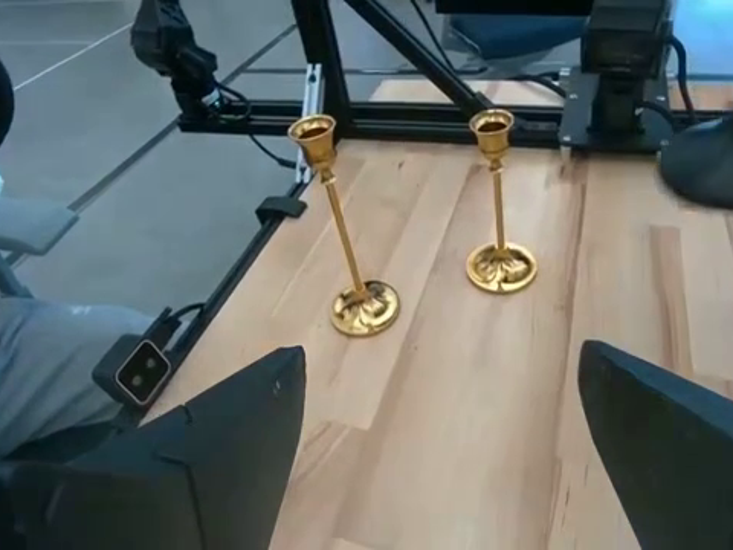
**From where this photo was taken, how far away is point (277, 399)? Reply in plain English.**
Somewhere near 8.4 cm.

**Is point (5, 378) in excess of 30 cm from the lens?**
Yes

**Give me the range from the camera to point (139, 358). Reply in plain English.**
Point (139, 358) sits about 42.6 cm away.

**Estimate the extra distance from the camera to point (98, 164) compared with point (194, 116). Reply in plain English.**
About 188.3 cm.

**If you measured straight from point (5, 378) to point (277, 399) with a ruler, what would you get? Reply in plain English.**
91.1 cm or so.

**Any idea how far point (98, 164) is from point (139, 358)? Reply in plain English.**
Roughly 263.3 cm in a straight line.

